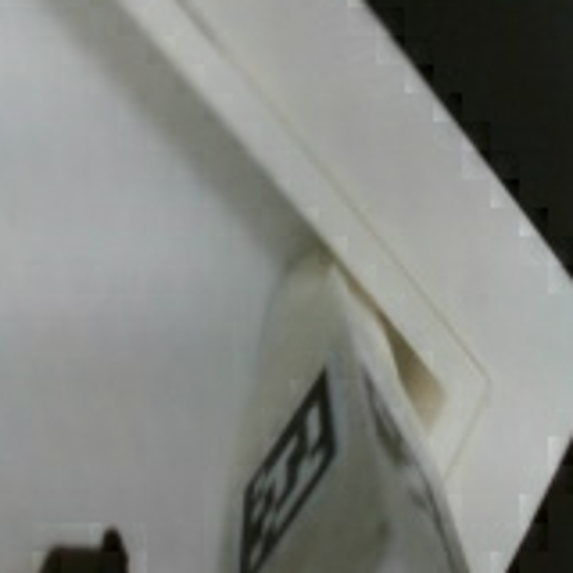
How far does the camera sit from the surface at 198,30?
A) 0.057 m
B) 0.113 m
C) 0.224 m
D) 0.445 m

B) 0.113 m

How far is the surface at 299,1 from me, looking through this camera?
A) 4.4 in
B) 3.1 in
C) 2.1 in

A) 4.4 in

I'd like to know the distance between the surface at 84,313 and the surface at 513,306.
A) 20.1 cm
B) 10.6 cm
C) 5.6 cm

B) 10.6 cm

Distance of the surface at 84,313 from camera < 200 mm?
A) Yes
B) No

A) Yes

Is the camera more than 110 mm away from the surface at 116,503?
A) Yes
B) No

A) Yes

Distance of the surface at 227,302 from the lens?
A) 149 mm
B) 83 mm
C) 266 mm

A) 149 mm

